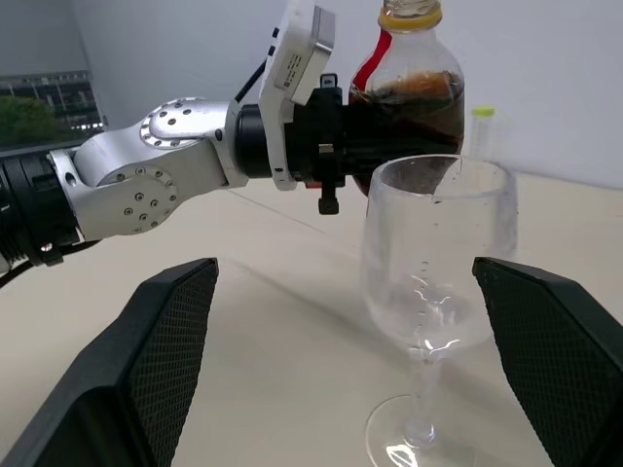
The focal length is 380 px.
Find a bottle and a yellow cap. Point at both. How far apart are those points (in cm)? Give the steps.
Bottle: at (407, 87), depth ≈ 20.8 cm
Yellow cap: at (481, 111), depth ≈ 62.9 cm
Gap across the image ≈ 26.5 cm
Depth gap = 62.9 − 20.8 = 42.1 cm
Straight-line distance = √(gap across the image² + depth gap²) = √(26.5² + 42.1²) = 49.7 cm
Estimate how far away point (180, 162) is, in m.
0.243
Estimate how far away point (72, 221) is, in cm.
23.3
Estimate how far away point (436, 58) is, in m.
0.204
